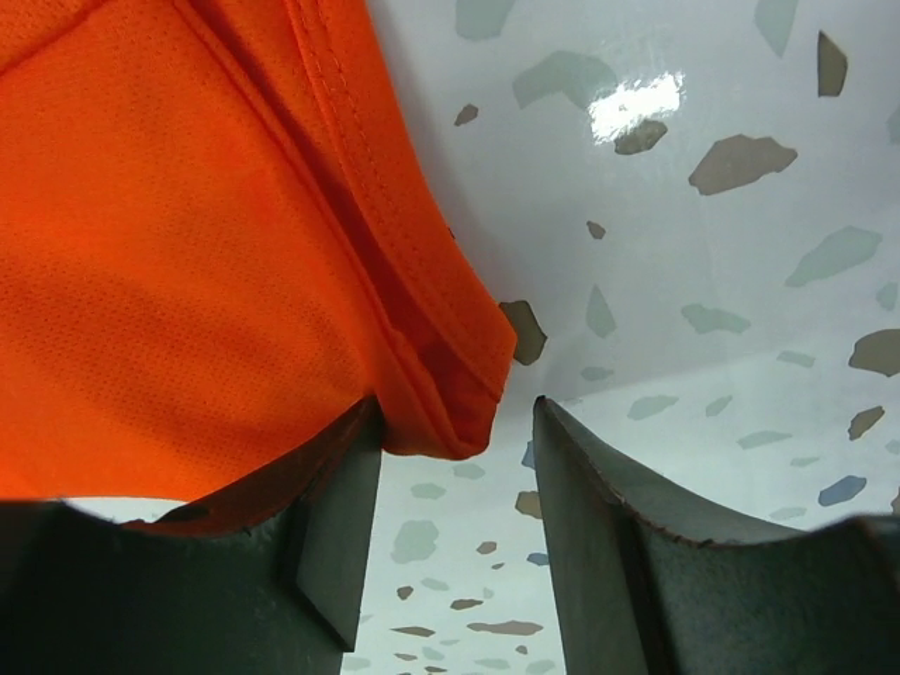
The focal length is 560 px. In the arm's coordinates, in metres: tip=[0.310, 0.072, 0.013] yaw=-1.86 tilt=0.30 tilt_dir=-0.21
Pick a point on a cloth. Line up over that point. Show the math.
Cloth: pixel (232, 263)
Going straight down, the gripper lands at: (456, 412)
Gap right in the picture ≈ -0.051 m
Gap up in the picture ≈ 0.043 m
Picture right, in the arm's axes = (cos(yaw), sin(yaw)) = (cos(-1.86), sin(-1.86)) = (-0.285, -0.958)
Picture up, in the arm's axes = (-sin(yaw), cos(yaw)) = (0.958, -0.285)
Move = gap right × picture right + gap up × picture up = -0.051 × (-0.285, -0.958) + 0.043 × (0.958, -0.285) = (0.056, 0.037) m
Target = tip + move = (0.310, 0.072) + (0.056, 0.037) = (0.366, 0.109) m
Length of the move = √(0.056² + 0.037²) = 0.067 m
Lined up to begin with (within 0.02 m)? 0.067 ≥ 0.02, so no
